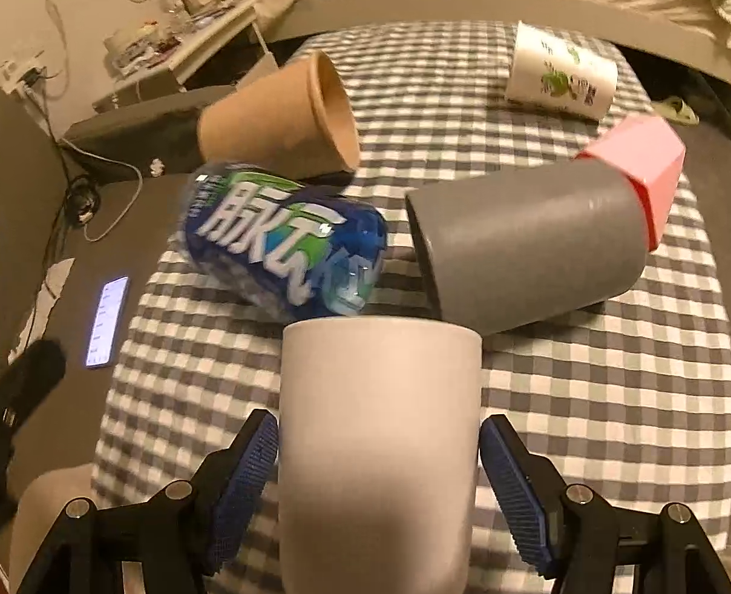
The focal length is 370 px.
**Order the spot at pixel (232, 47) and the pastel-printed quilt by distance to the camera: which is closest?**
no pastel-printed quilt in this image

**Give the pixel coordinates of the checked tablecloth.**
(592, 398)

**Point to the plain white cup, then give the depth in millimetres.**
(377, 459), 87 mm

**Is the spot at pixel (468, 372) set back farther from the camera than the printed white paper cup? Answer yes or no.**
no

**Answer this for the image: the spot at pixel (106, 154) closer to the camera than the brown paper cup? Answer yes or no.**
no

